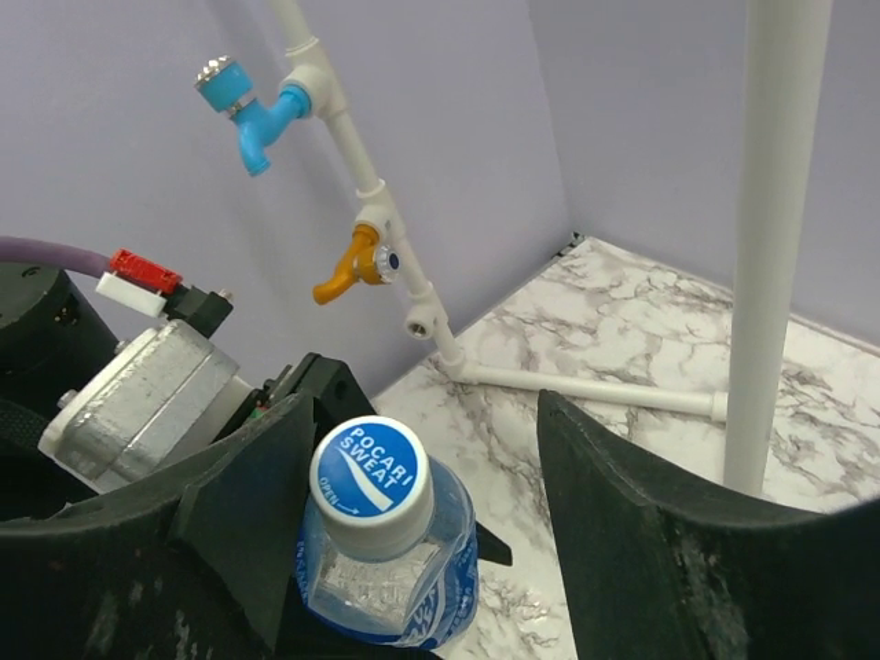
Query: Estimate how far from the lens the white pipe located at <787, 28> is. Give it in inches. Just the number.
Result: 6.9
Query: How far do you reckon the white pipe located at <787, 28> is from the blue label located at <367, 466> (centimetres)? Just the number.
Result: 19.2
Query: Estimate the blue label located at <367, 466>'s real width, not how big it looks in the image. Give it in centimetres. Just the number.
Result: 2.3
